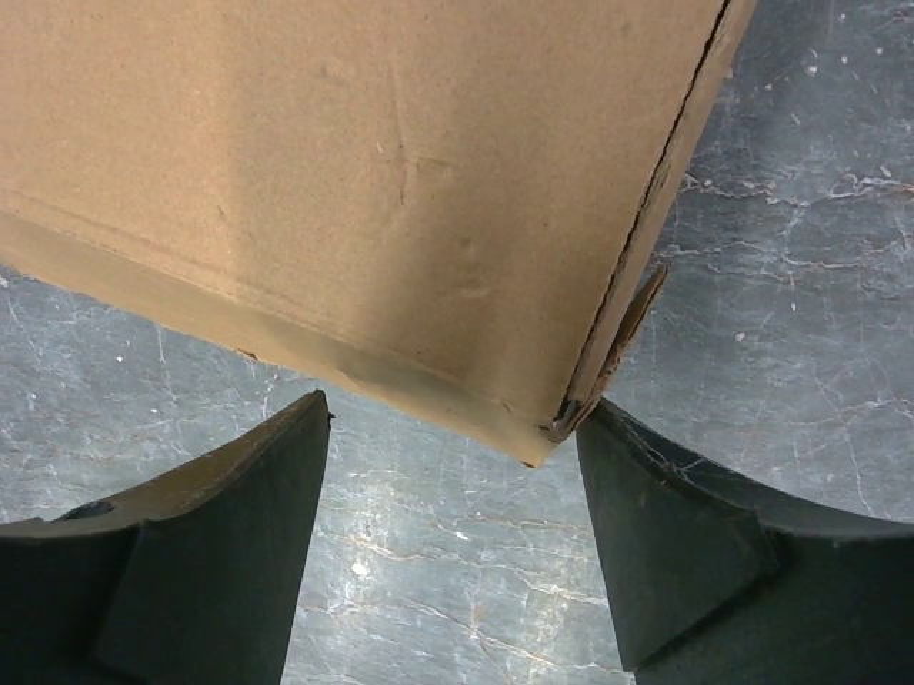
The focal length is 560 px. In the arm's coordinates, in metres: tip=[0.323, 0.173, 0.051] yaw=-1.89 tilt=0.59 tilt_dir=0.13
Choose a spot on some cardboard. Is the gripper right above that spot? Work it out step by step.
Cardboard: at (402, 200)
Going straight down, the gripper lands at: (484, 353)
Gap right in the picture: about -0.003 m
Gap up in the picture: about 0.056 m
Picture right, in the arm's axes = (cos(yaw), sin(yaw)) = (cos(-1.89), sin(-1.89)) = (-0.314, -0.949)
Picture up, in the arm's axes = (-sin(yaw), cos(yaw)) = (0.949, -0.314)
Move = gap right * picture right + gap up * picture up = -0.003 * (-0.314, -0.949) + 0.056 * (0.949, -0.314) = (0.054, -0.015) m
Target = tip + move = (0.323, 0.173) + (0.054, -0.015) = (0.377, 0.158) m
Length of the move = sqrt(0.054^2 + (-0.015)^2) = 0.056 m
Lined up (within 0.02 m)? 0.056 >= 0.02, so no
